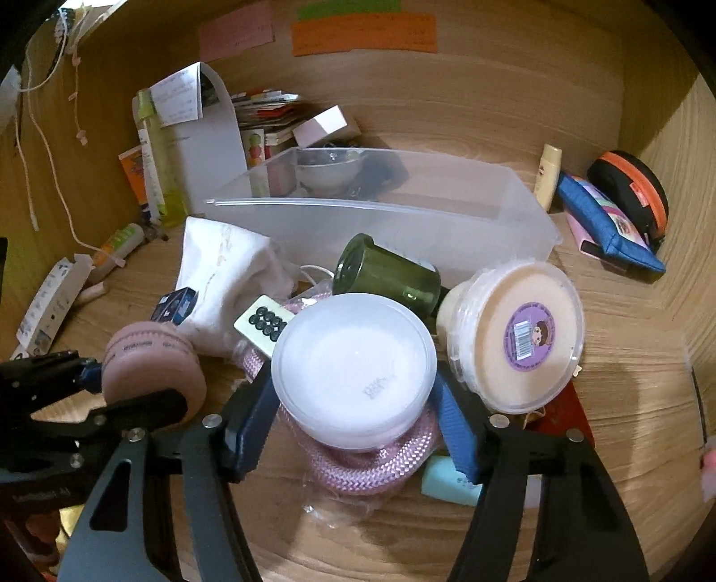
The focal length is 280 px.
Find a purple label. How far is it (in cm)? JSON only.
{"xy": [515, 331], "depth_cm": 9.5}
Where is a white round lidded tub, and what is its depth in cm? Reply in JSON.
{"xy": [354, 363], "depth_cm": 9.9}
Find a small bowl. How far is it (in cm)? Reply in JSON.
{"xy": [329, 173], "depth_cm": 30.8}
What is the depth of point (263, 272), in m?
0.157
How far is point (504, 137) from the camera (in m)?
0.310
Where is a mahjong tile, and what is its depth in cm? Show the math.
Location: (264, 325)
Edge pixels: (250, 343), (279, 303)
Span in pixels = √((279 - 250)² + (343 - 303)²) = 49 px
Real span ≈ 2.5 cm
Depth = focal length × real span / span in pixels = 280 × 2.5 / 49 = 14.3 cm
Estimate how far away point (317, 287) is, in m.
0.170
